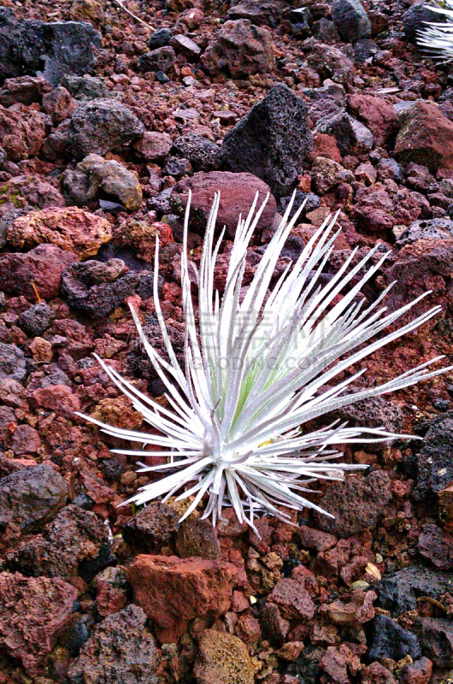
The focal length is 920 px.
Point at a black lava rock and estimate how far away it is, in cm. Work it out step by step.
Pixel: (271, 140)
Endpoints: (255, 175), (291, 91)
Apparent size = √((291 − 255)² + (175 − 91)²) = 91 px
Physical size ≈ 12.3 cm
Depth = focal length × physical size ÷ apparent size = 920 × 12.3 ÷ 91 = 124.4 cm
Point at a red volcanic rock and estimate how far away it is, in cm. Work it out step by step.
Pixel: (180, 591)
Endpoints: (133, 592), (232, 588)
Apparent size = √((232 − 133)² + (592 − 588)²) = 99 px
Physical size ≈ 8.6 cm
Depth = focal length × physical size ÷ apparent size = 920 × 8.6 ÷ 99 = 79.9 cm
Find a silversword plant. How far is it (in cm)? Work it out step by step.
Pixel: (261, 374)
Endpoints: (185, 515), (333, 220)
Apparent size = √((333 − 185)² + (515 − 220)²) = 330 px
Physical size ≈ 31.6 cm
Depth = focal length × physical size ÷ apparent size = 920 × 31.6 ÷ 330 = 88.1 cm
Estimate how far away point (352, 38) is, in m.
1.683
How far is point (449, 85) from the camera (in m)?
1.587
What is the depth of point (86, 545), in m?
0.839
